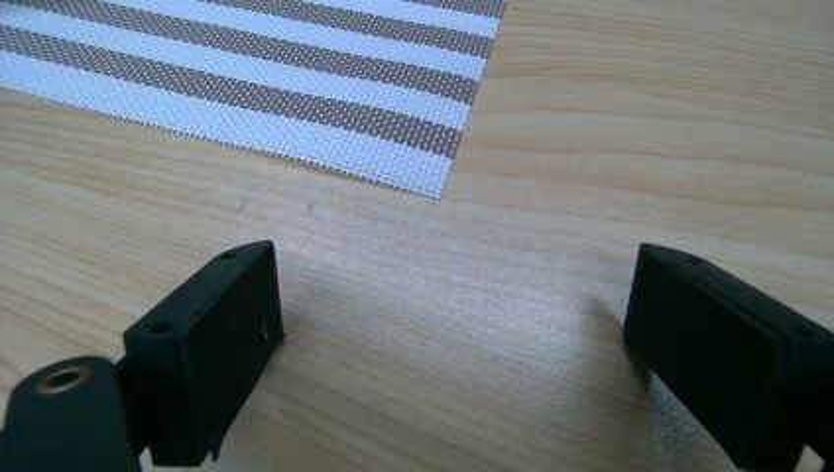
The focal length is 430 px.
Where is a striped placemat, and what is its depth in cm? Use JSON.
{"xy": [329, 83], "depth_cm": 14.0}
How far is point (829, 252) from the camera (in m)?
0.112
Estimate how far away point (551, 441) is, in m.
0.090
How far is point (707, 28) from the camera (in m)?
0.156
